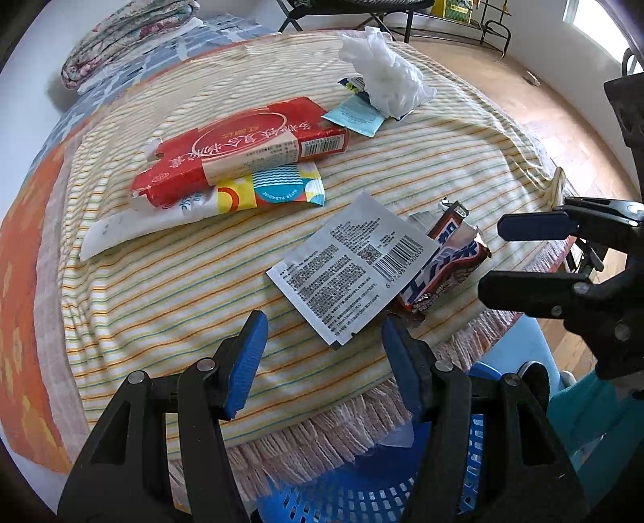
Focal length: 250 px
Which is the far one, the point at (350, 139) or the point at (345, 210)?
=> the point at (350, 139)
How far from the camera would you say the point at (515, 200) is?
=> 6.8 in
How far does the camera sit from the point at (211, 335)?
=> 4.8 in
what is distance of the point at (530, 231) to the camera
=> 4.7 in
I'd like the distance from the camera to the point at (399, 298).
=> 4.9 in
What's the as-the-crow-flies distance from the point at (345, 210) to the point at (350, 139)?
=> 3.0 in
